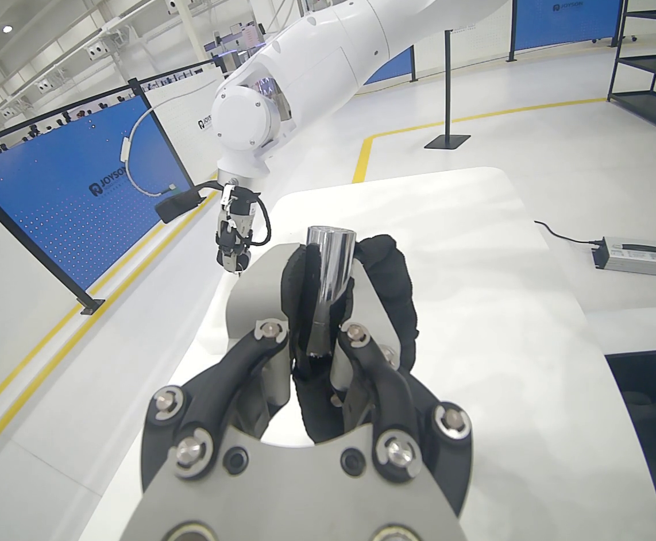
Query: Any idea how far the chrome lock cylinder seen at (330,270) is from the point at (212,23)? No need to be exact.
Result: I get 258 inches.
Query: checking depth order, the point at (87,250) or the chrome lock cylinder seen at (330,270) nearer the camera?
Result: Pretty sure it's the chrome lock cylinder seen at (330,270).
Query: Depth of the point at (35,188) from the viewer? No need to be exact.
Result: It's roughly 56 inches from the lens.
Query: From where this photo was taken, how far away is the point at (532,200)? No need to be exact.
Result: Looks like 63 inches.
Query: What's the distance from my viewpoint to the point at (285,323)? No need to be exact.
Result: Close to 4 inches.
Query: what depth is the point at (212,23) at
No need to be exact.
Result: Roughly 176 inches.
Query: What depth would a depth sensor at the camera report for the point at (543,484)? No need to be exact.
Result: 10 inches.
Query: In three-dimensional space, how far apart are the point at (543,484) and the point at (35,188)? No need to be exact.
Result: The distance is about 96 inches.
